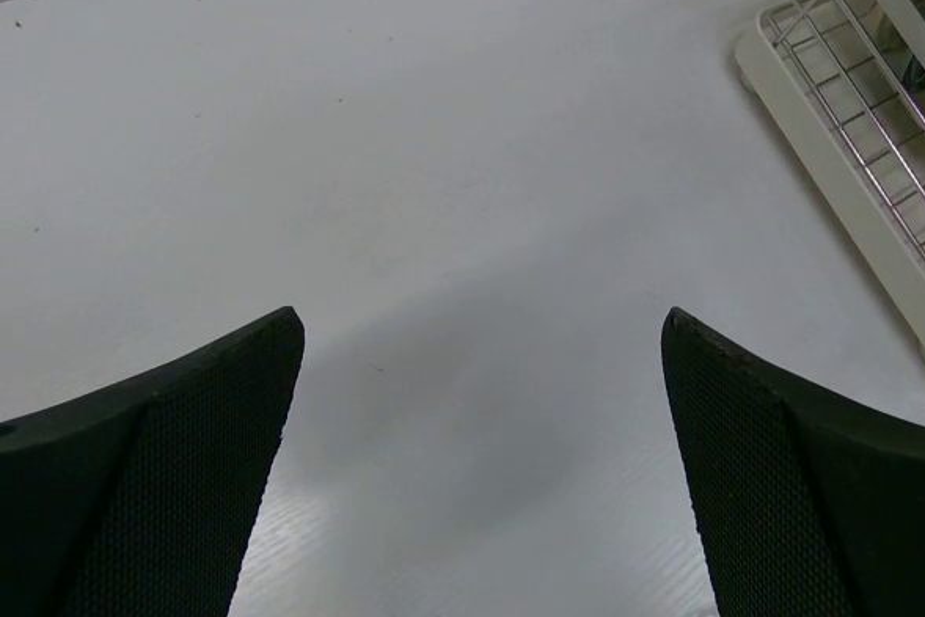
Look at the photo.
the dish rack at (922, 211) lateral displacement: 29.9 centimeters to the right
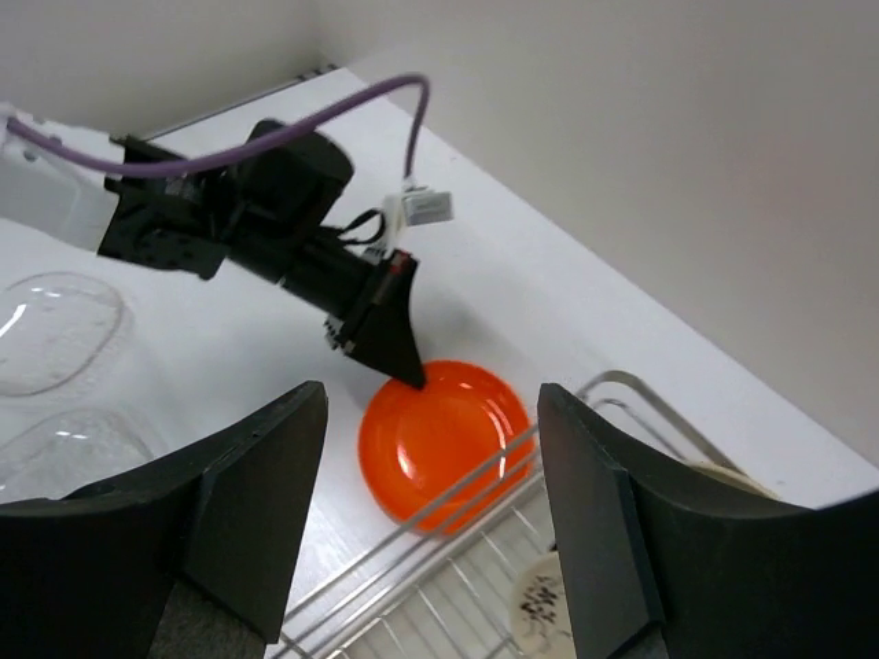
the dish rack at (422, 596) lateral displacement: 1.6 centimeters to the left
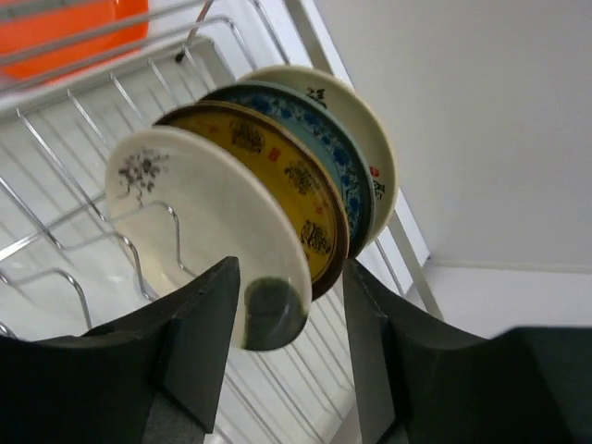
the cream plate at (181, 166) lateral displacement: 5.7 centimeters to the left
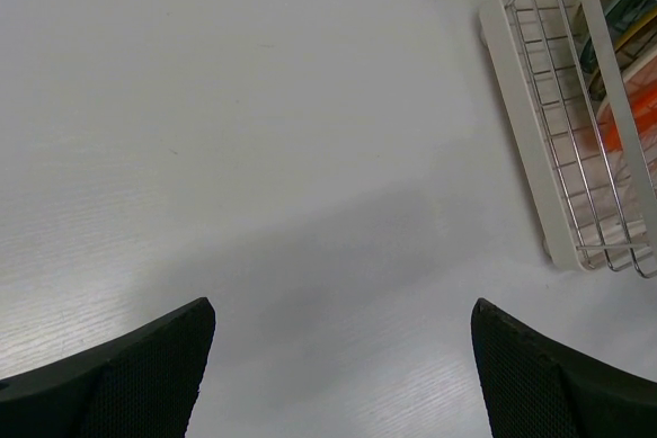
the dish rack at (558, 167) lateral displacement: 19.4 centimeters to the right
